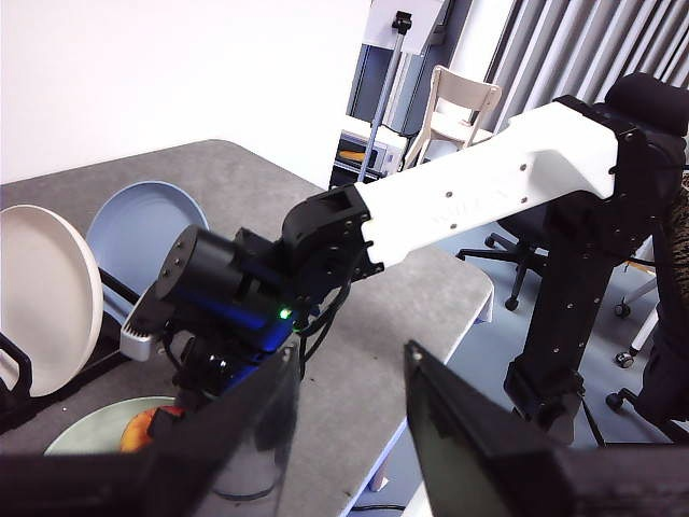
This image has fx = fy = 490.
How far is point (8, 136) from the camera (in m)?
0.794
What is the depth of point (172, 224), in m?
0.656
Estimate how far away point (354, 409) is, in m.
0.618
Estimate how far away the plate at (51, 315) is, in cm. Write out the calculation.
Physical size ≈ 18.5 cm
Opposite edges: (51, 211), (51, 392)
Apparent size = 392 - 211 = 181 px
Distance = focal length · physical size / apparent size = 490 · 18.5 / 181 = 50.1 cm
